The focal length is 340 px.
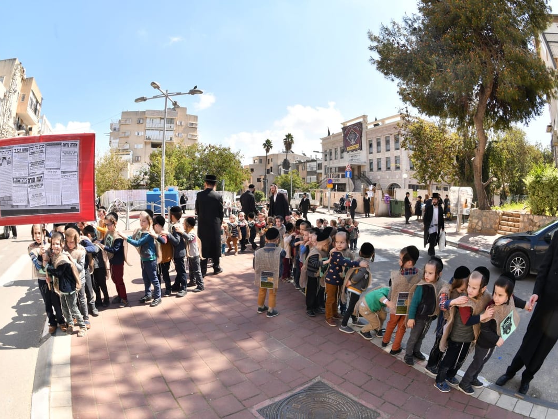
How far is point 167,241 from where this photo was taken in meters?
5.52

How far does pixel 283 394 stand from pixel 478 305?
6.92ft

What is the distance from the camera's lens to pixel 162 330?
15.3 ft

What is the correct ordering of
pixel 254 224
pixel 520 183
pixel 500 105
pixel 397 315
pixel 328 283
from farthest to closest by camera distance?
1. pixel 520 183
2. pixel 500 105
3. pixel 254 224
4. pixel 328 283
5. pixel 397 315

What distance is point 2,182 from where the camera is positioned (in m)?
4.38

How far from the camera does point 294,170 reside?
61201mm

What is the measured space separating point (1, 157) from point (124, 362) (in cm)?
321

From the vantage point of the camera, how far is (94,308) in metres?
5.09

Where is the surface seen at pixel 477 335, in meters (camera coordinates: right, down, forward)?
(1.93, 1.23, 3.36)

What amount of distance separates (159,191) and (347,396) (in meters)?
22.3

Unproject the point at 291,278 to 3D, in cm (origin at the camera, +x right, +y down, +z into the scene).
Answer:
(26, 149, 729)

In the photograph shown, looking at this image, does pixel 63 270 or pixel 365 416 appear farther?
pixel 63 270

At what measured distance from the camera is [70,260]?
423 centimetres

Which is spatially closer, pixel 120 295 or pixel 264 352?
pixel 264 352

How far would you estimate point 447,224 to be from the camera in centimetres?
1862

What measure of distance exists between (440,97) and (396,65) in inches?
101

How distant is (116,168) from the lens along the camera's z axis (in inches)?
1301

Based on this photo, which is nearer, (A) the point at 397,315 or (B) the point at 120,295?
(A) the point at 397,315

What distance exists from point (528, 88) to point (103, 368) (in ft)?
56.5

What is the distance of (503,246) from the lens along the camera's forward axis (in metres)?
8.37

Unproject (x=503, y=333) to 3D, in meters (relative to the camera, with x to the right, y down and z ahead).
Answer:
(2.10, 1.16, 3.24)

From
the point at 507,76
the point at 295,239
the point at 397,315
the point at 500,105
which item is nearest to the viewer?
the point at 397,315

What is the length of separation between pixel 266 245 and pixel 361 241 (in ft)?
28.8
